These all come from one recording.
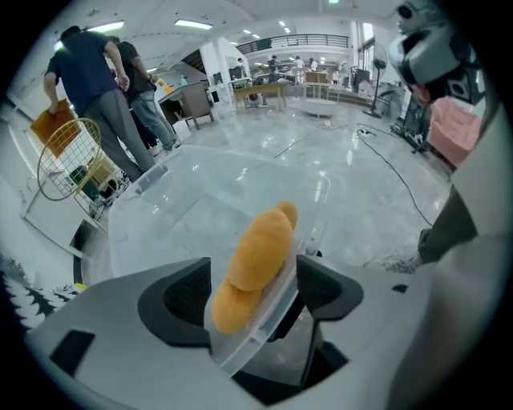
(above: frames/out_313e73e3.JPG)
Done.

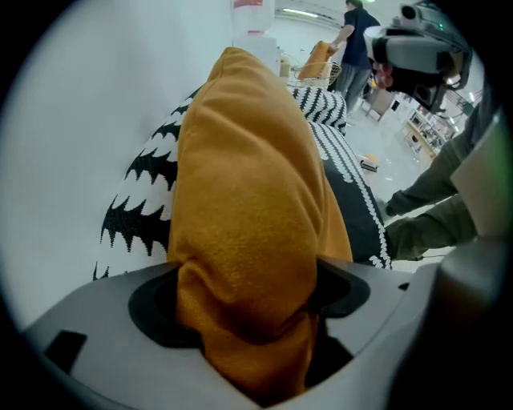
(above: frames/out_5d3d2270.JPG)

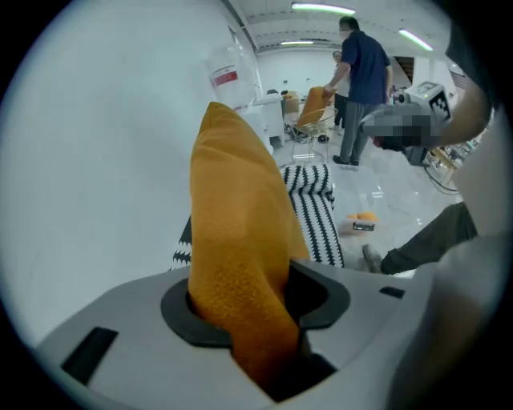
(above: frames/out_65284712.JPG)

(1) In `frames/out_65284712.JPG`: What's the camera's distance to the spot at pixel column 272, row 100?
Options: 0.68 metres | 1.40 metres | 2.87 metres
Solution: 1.40 metres
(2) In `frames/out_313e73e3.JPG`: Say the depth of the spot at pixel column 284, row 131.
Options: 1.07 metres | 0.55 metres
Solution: 1.07 metres
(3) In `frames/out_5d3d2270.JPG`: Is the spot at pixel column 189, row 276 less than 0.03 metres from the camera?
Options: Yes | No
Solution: No
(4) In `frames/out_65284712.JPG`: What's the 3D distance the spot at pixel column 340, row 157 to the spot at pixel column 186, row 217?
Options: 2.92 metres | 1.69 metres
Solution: 1.69 metres
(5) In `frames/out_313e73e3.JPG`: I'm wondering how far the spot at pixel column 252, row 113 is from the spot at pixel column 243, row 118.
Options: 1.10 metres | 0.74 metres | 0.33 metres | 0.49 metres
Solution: 0.33 metres
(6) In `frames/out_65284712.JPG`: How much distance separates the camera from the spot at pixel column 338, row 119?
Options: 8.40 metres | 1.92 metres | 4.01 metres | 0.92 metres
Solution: 1.92 metres
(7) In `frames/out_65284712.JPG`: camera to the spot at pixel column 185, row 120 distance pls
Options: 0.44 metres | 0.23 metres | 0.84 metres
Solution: 0.44 metres
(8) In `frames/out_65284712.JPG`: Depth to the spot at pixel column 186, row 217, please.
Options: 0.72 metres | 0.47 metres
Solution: 0.47 metres
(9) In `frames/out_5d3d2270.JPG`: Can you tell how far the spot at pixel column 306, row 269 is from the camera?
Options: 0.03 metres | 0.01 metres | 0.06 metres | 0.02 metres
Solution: 0.06 metres
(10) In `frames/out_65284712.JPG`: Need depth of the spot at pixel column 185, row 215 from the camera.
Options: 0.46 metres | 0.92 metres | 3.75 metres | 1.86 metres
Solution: 0.46 metres
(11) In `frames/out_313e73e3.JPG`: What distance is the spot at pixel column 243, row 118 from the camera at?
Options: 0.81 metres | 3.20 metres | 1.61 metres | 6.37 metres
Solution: 1.61 metres
